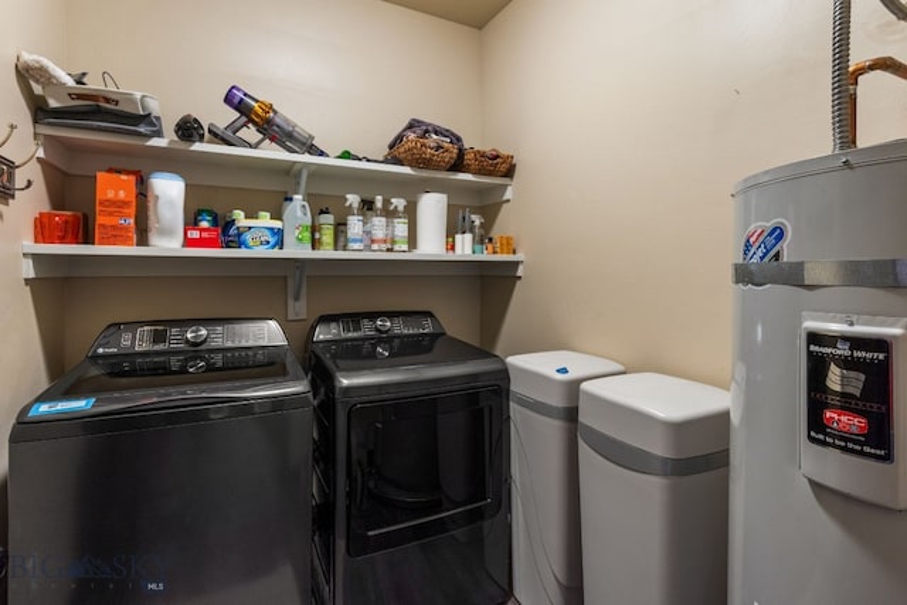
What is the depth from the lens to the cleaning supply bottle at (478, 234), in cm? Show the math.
Edge pixels: (477, 214), (479, 254)
Real span across the view ≈ 20.7 cm
Apparent span = √((479 - 477)² + (254 - 214)²) = 40 px
Focal length ≈ 430 px
Distance from the camera = focal length × real span / apparent span = 430 × 20.7 / 40 = 222.5 cm
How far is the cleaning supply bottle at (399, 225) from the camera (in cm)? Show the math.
Edge pixels: (399, 197), (399, 252)
Real span across the view ≈ 24.2 cm
Apparent span = 252 - 197 = 55 px
Distance from the camera = focal length × real span / apparent span = 430 × 24.2 / 55 = 189.2 cm
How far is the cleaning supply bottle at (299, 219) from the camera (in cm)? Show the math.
Edge pixels: (297, 194), (297, 250)
Real span across the view ≈ 22.7 cm
Apparent span = 250 - 194 = 56 px
Distance from the camera = focal length × real span / apparent span = 430 × 22.7 / 56 = 174.3 cm
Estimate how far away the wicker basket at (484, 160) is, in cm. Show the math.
Edge pixels: (461, 160), (515, 165)
Real span across the view ≈ 25.7 cm
Apparent span = √((515 - 461)² + (165 - 160)²) = 54 px
Distance from the camera = focal length × real span / apparent span = 430 × 25.7 / 54 = 204.6 cm
